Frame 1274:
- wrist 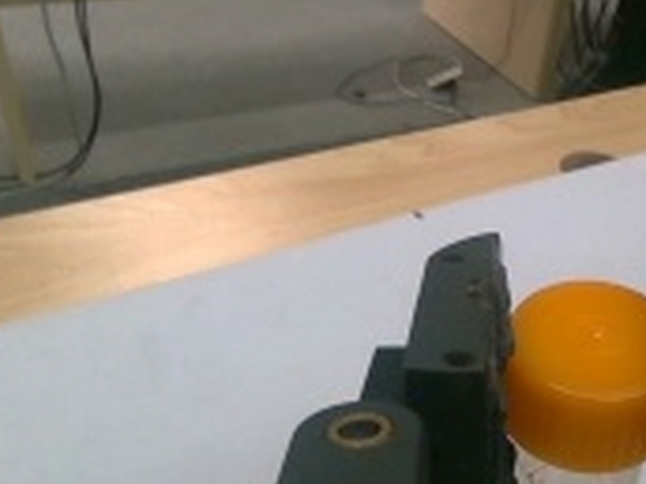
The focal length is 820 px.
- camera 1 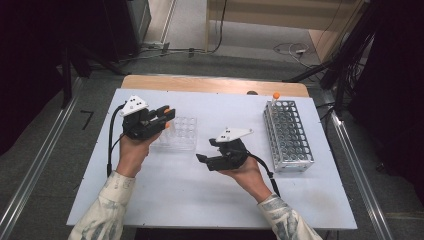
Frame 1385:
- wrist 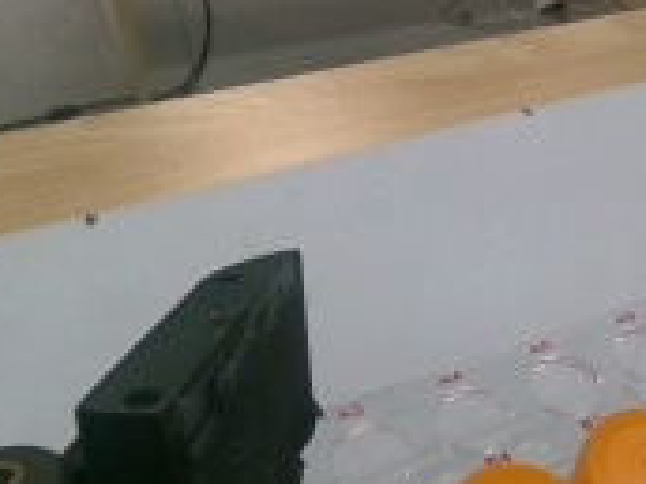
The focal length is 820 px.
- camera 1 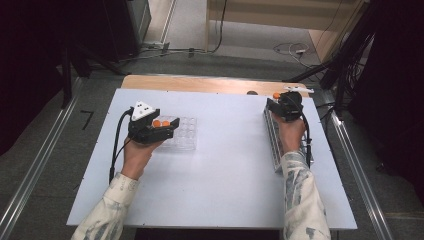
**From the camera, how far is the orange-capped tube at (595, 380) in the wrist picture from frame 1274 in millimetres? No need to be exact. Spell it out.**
Eighty-six millimetres

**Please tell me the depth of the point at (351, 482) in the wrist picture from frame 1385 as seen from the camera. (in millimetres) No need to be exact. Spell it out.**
One hundred sixty-eight millimetres

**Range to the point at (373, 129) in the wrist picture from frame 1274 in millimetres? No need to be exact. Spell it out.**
One thousand nine hundred millimetres

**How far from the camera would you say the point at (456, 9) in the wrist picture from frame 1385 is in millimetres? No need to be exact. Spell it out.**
One thousand nine hundred seventy-three millimetres

